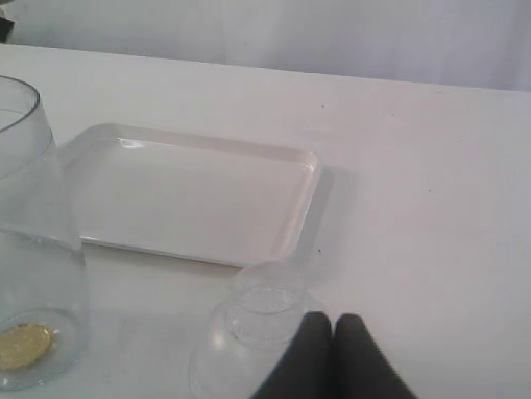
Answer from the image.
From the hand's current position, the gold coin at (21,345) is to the left.
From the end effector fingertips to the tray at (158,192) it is 38 cm.
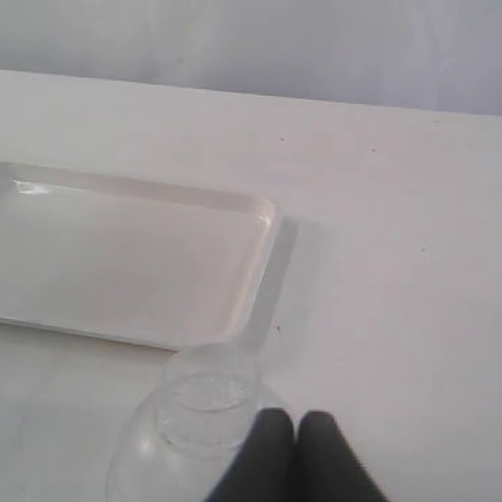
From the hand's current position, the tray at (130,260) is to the left.
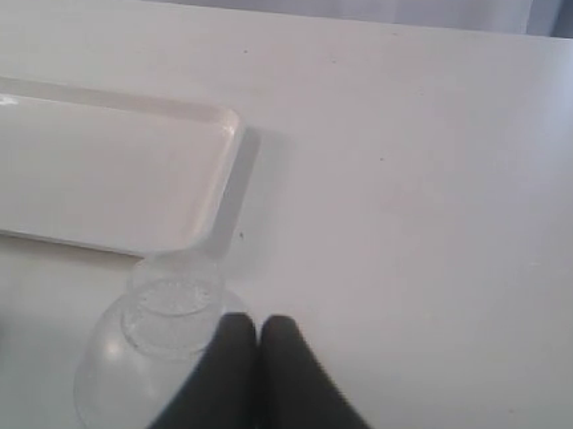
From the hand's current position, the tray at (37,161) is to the left.
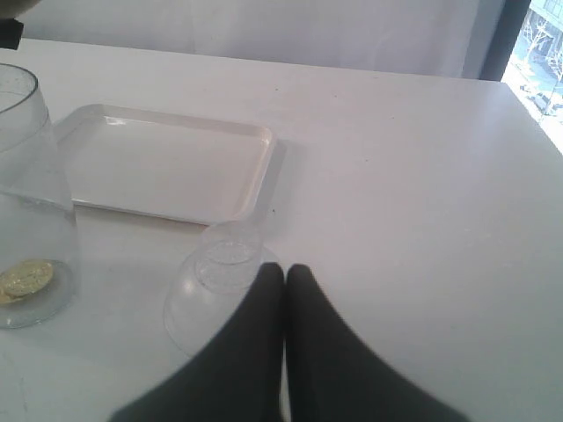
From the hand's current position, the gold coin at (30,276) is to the left.
